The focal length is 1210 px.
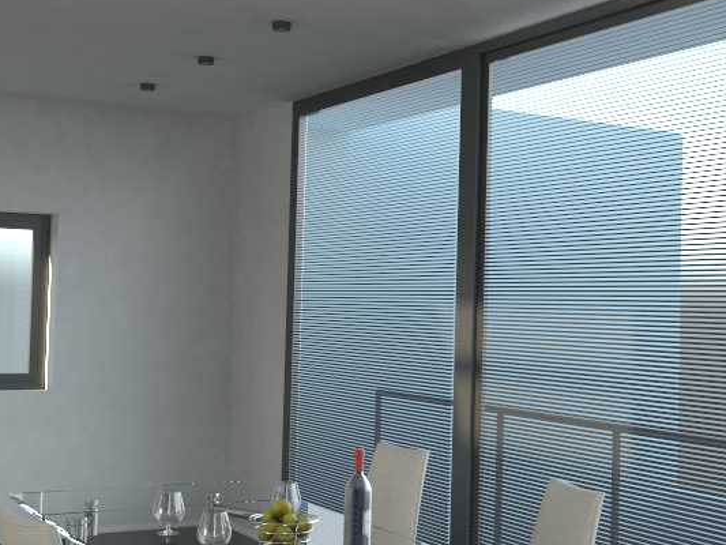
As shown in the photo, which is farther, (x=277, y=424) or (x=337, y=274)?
(x=277, y=424)

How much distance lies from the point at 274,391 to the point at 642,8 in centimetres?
370

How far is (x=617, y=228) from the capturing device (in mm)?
4658

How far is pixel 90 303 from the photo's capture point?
25.2 ft

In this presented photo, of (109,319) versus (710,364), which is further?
(109,319)

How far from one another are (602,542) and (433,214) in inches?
74.1

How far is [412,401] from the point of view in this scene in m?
5.98

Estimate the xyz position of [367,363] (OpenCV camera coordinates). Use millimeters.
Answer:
(24, 480, 6412)

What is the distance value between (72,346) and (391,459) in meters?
3.72

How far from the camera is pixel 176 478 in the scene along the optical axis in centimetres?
792

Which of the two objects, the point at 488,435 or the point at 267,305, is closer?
the point at 488,435

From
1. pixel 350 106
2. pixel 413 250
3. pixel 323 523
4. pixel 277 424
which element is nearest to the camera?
pixel 323 523

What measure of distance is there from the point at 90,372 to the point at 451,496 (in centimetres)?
298

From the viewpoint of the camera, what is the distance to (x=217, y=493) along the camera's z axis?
4680 mm

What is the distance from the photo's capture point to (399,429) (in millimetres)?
6079

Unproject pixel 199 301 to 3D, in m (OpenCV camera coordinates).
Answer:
(-1.07, 0.19, 8.00)

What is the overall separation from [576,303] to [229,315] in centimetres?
368

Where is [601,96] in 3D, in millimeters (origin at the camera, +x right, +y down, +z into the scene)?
(953, -705, 4777)

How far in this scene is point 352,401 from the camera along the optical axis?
256 inches

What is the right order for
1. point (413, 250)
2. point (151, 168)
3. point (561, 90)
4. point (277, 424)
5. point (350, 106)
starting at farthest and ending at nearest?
point (151, 168) → point (277, 424) → point (350, 106) → point (413, 250) → point (561, 90)

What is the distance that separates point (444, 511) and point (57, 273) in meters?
3.18

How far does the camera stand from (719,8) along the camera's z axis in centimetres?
421

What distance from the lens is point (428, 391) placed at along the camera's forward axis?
580 cm
